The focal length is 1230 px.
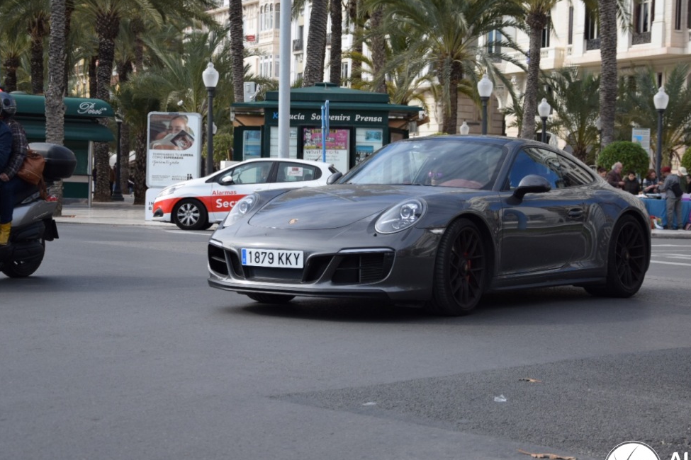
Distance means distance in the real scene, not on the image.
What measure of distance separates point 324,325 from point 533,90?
3579cm

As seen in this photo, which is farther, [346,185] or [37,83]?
[37,83]

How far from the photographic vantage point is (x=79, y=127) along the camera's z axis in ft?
127

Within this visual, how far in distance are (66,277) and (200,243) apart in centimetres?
680

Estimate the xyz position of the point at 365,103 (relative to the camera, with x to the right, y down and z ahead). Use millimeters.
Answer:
(507, -3231, 31418)

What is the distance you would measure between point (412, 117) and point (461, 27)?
31.6ft

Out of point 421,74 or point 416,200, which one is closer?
point 416,200

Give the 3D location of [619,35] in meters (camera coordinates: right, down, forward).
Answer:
(12.76, -9.11, 57.06)

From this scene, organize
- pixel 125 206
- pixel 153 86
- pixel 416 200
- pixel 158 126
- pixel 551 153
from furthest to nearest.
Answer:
pixel 153 86, pixel 125 206, pixel 158 126, pixel 551 153, pixel 416 200

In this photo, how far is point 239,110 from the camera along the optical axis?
31943 millimetres

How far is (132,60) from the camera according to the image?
63759 millimetres

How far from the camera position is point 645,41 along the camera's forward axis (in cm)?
5528

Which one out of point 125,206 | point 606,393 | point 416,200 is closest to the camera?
point 606,393

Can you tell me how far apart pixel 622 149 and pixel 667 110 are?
1773 cm

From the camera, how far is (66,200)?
123 feet

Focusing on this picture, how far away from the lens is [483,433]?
4.94 meters

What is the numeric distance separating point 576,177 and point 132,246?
815 cm

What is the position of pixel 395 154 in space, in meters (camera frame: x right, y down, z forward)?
(0.40, -0.62, 10.04)

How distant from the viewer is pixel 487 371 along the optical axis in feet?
21.2

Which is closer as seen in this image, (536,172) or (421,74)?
(536,172)

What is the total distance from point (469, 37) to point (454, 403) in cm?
3781

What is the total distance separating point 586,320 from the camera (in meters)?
8.93

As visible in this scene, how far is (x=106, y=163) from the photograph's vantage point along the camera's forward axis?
4446 cm
